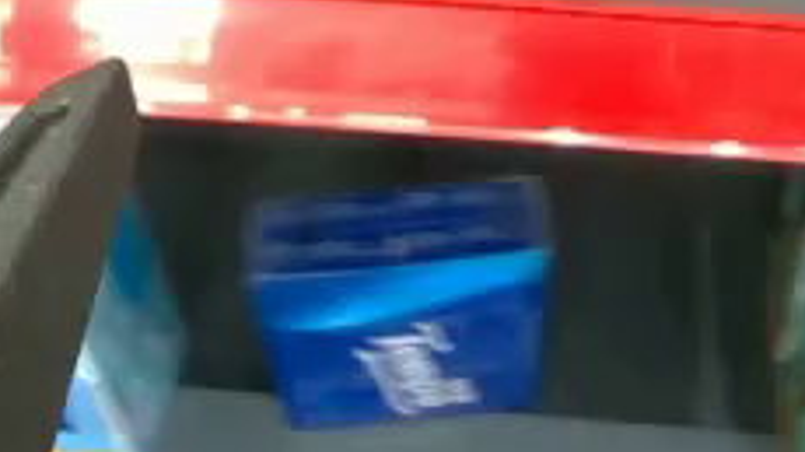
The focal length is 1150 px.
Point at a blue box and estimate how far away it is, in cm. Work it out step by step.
Location: (397, 278)
Opposite edges: (256, 317), (545, 291)
Apparent size = √((545 − 256)² + (317 − 291)²) = 290 px
Physical size ≈ 15.0 cm
Depth = focal length × physical size / apparent size = 1150 × 15.0 / 290 = 59.5 cm
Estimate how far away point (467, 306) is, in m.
0.60
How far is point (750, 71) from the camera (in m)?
0.30
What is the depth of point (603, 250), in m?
0.76
